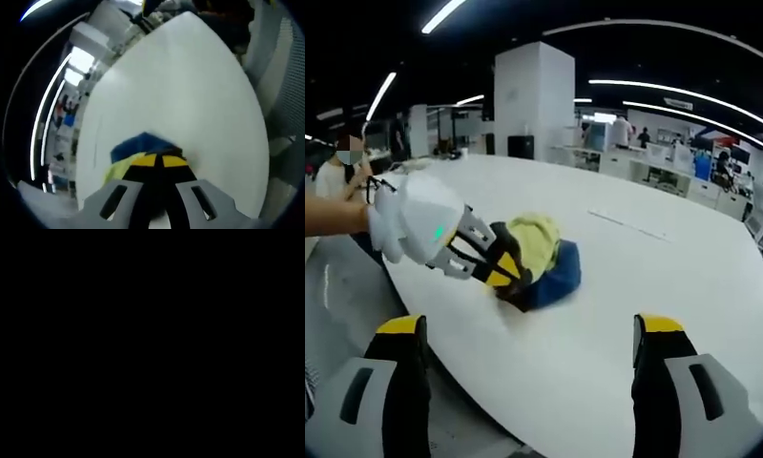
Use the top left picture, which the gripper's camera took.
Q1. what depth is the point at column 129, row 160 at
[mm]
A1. 183 mm

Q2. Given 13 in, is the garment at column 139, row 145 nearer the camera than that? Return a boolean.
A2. true

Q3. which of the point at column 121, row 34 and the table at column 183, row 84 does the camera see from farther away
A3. the point at column 121, row 34

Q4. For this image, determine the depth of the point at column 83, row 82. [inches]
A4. 72.3 in

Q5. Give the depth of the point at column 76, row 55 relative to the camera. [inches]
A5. 129.2 in

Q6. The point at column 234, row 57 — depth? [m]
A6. 0.142 m

